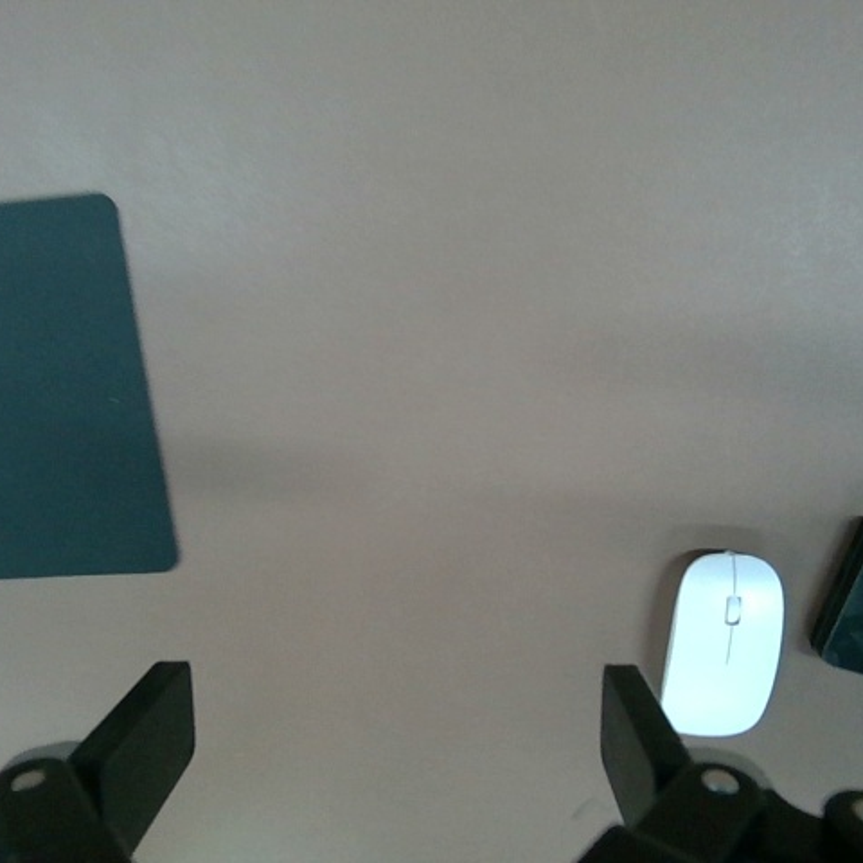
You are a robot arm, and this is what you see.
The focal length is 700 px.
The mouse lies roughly 26.4 centimetres from the fingertips.
